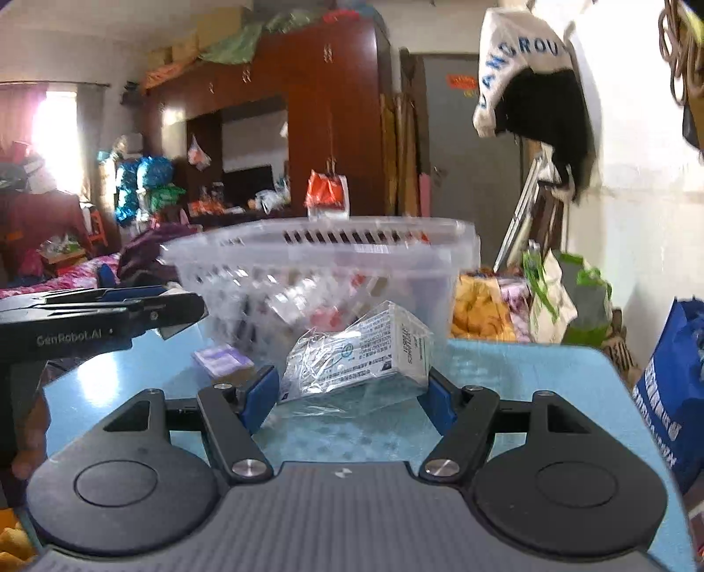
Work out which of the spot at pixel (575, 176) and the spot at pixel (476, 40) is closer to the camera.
spot at pixel (575, 176)
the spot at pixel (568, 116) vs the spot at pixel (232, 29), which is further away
spot at pixel (232, 29)
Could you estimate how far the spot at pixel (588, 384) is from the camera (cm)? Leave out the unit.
23.9
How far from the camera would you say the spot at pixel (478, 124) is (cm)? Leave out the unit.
103.5
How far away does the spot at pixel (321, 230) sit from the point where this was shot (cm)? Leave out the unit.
40.5
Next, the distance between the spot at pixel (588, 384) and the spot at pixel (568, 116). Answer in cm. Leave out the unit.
119.1
